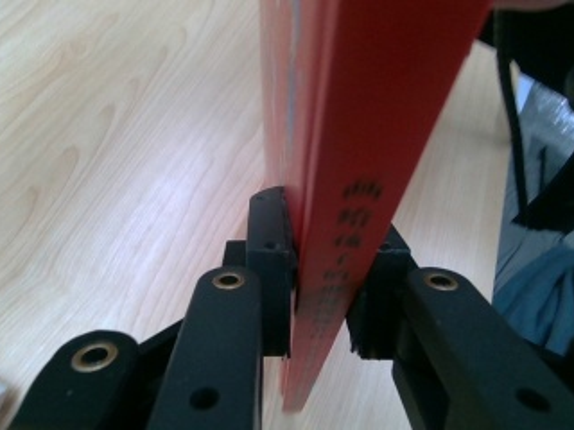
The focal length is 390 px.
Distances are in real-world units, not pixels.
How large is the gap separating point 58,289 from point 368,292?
0.228 meters

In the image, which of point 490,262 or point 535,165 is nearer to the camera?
point 490,262

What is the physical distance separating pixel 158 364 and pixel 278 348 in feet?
0.084

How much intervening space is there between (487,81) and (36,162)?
18.60 inches

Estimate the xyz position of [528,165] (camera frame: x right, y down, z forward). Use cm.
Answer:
(83.6, -17.2, 137.8)

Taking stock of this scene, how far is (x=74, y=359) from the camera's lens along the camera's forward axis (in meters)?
0.057

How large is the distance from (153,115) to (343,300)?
0.282 metres

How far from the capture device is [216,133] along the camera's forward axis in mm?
327

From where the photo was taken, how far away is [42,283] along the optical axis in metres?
0.238

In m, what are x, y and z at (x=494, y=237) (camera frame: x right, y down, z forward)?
(0.187, 0.020, 0.358)

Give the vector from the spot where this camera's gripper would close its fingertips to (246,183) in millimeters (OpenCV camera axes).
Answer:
(-38, -32, 200)

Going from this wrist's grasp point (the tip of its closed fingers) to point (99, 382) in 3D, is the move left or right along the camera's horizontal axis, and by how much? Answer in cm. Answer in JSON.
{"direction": "left", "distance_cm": 3.2}

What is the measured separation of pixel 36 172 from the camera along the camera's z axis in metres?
0.269

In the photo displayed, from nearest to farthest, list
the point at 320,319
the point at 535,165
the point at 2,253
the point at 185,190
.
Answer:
the point at 320,319
the point at 2,253
the point at 185,190
the point at 535,165

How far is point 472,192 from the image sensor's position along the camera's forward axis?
37.6cm

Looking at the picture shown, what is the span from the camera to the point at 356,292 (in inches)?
3.32

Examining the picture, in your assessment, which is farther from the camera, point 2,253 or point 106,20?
point 106,20

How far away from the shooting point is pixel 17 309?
22.8 cm

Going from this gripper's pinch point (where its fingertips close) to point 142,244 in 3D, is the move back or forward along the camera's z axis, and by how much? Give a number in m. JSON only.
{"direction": "forward", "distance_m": 0.154}

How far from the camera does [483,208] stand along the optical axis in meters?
0.370

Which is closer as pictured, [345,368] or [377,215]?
[377,215]

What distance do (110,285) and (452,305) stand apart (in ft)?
0.767

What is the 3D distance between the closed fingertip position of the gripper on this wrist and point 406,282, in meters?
0.041

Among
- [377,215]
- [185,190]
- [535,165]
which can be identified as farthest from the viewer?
[535,165]

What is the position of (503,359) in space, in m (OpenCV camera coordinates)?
(0.030, 0.020, 0.056)

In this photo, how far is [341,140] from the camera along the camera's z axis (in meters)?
0.049

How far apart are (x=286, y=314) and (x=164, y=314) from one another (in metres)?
0.194
